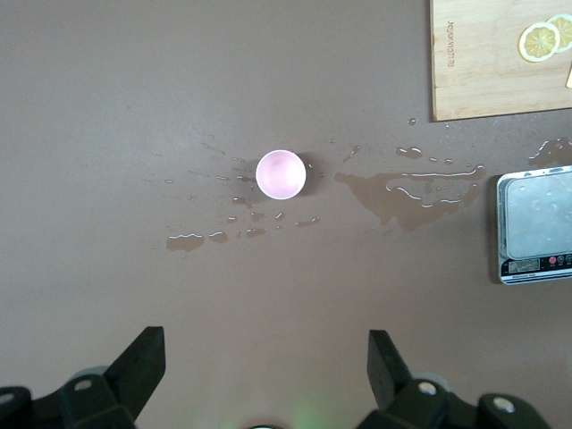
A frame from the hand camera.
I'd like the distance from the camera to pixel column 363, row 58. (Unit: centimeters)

Maybe 57.9 cm.

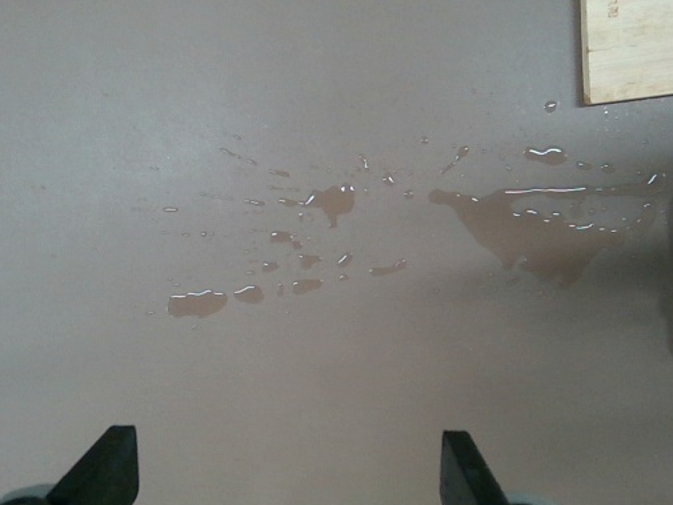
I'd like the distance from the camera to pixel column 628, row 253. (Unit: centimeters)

Maybe 60.4 cm.

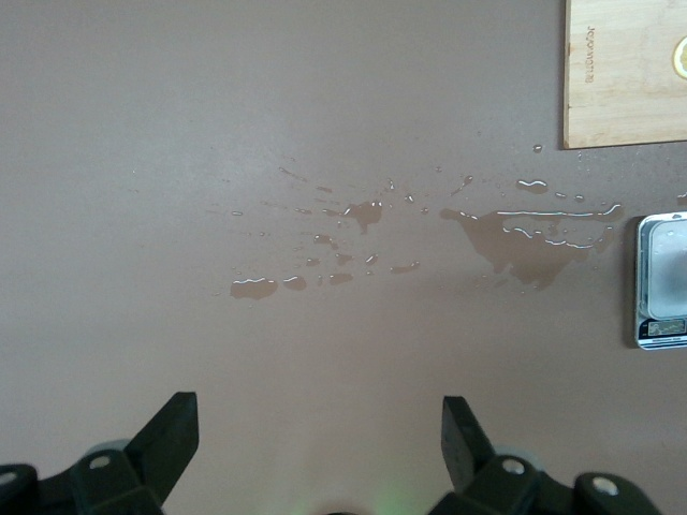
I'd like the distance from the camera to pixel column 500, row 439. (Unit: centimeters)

Maybe 67.5 cm.

